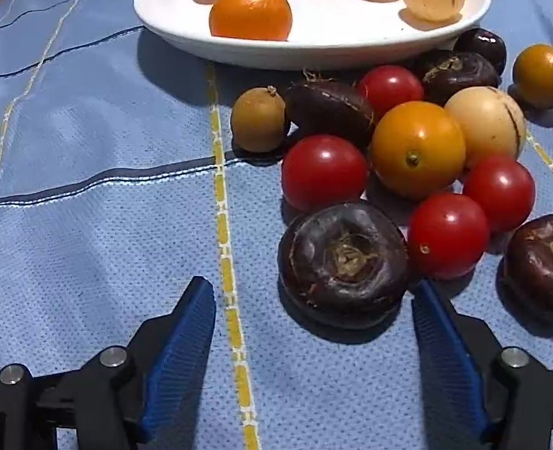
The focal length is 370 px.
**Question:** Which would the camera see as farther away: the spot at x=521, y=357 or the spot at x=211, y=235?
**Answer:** The spot at x=211, y=235

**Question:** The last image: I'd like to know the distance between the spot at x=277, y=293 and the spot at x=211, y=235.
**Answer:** 37 mm

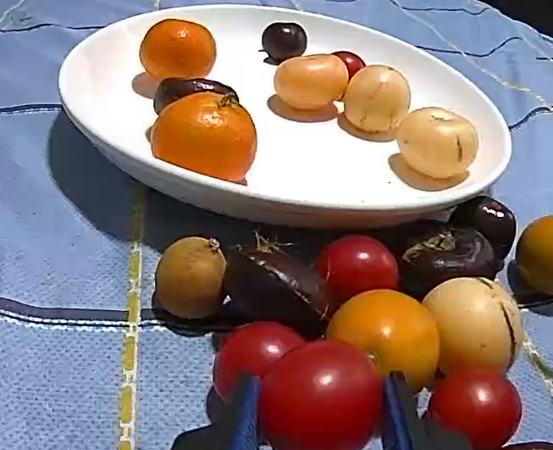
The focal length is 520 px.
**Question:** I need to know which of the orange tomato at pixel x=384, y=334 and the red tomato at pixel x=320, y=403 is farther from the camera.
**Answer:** The orange tomato

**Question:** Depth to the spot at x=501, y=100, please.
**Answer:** 411 mm

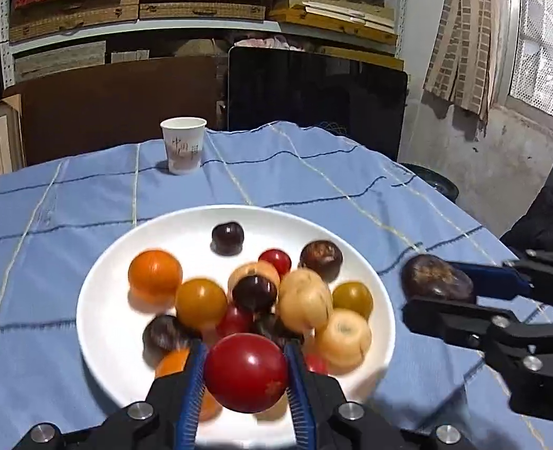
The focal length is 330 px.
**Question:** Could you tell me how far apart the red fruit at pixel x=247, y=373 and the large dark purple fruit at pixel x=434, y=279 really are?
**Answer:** 102 mm

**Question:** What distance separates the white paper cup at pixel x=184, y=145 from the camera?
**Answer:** 482 mm

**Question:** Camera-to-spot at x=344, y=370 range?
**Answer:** 224 mm

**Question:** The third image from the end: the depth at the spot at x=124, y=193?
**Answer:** 163 mm

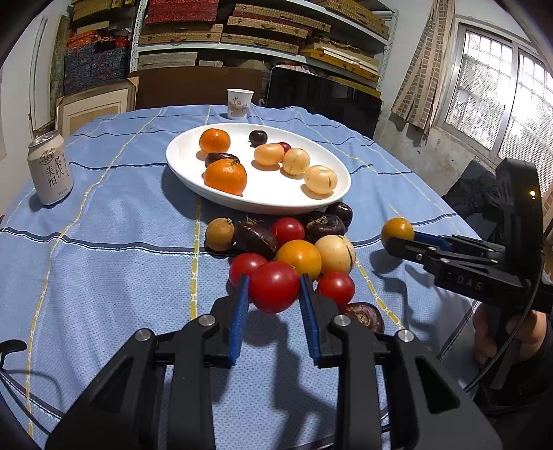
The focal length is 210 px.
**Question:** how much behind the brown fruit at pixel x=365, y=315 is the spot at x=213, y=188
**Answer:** 69 mm

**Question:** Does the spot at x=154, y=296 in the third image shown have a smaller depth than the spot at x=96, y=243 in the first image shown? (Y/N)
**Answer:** N

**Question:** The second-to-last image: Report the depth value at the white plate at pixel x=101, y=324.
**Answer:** 213 mm

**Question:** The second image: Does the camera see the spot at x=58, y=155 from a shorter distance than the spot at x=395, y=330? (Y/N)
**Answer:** N

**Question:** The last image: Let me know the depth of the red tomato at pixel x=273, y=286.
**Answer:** 108 mm

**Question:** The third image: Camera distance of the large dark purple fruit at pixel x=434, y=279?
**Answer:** 144 mm

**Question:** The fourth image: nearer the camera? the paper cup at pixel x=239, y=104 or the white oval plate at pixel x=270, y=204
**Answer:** The white oval plate

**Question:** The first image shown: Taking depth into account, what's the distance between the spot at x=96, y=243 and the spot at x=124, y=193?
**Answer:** 27 mm

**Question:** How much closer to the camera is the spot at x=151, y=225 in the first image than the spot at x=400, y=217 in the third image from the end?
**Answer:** 56 mm

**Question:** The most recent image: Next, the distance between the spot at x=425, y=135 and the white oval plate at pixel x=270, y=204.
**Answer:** 1674 mm

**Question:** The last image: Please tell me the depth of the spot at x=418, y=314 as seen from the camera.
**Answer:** 161 mm

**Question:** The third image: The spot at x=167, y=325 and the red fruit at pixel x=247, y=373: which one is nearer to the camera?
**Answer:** The red fruit at pixel x=247, y=373

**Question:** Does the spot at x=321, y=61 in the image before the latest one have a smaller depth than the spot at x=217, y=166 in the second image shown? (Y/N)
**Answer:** N

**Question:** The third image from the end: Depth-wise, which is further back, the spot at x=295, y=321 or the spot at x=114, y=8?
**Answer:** The spot at x=114, y=8

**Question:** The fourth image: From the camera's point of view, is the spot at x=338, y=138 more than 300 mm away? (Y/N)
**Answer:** Y

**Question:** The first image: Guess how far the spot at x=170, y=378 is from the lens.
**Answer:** 79 mm

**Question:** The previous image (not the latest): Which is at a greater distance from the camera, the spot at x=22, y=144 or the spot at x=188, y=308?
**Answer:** The spot at x=22, y=144

